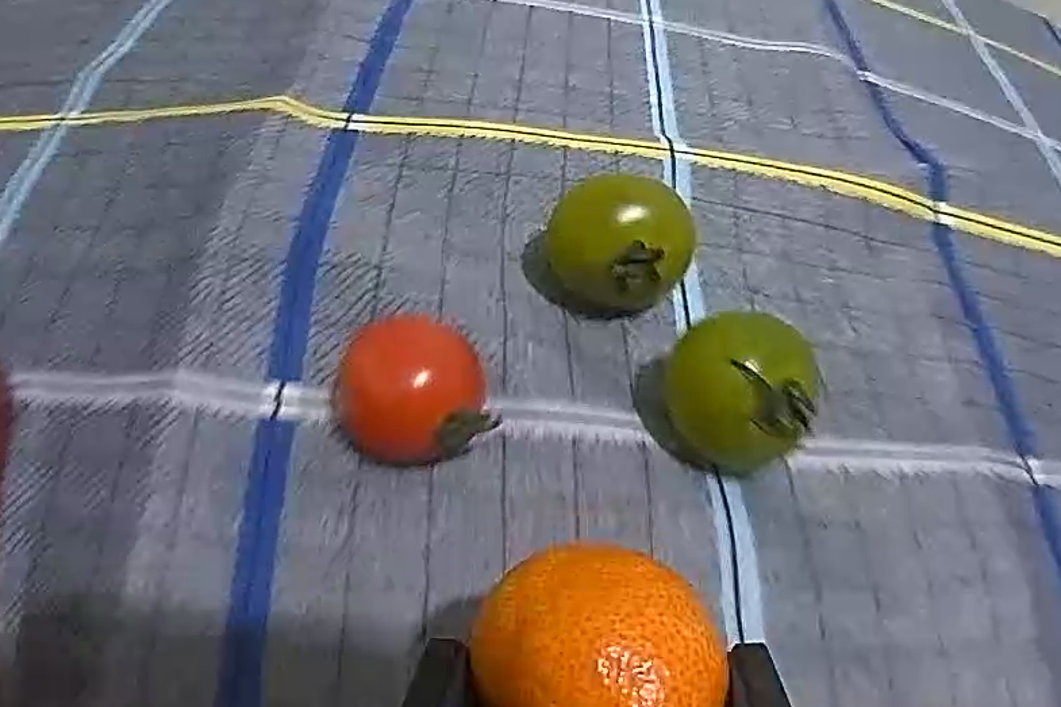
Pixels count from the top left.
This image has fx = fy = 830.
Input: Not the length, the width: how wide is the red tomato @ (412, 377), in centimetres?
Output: 3.2 centimetres.
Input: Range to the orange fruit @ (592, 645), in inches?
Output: 4.1 inches.
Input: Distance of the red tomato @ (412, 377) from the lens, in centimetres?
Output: 16.3 centimetres.
